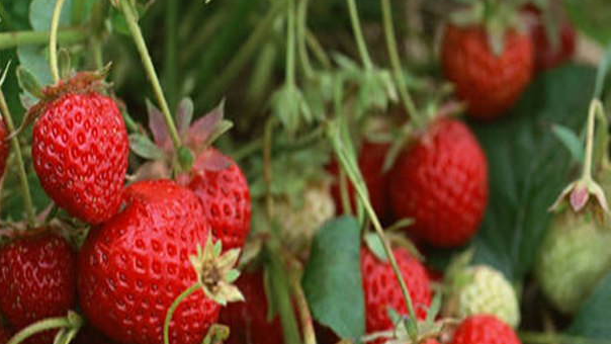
Prompt: Please tell me the depth of the unripe green strawberry located at [484, 294] as seen from the camera. Use inches. Tell me briefly.
Response: Looking through the camera, the unripe green strawberry located at [484, 294] is about 20.1in away.

